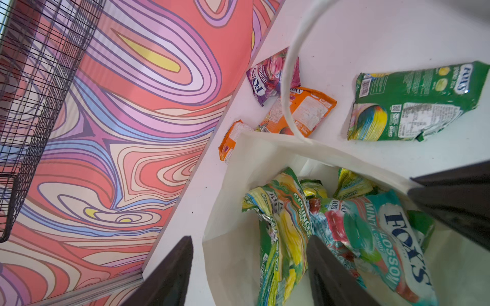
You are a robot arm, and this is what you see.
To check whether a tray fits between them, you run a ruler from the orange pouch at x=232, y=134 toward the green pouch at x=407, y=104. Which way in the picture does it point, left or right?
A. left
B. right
B
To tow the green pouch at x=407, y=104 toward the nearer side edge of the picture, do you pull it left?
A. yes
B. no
B
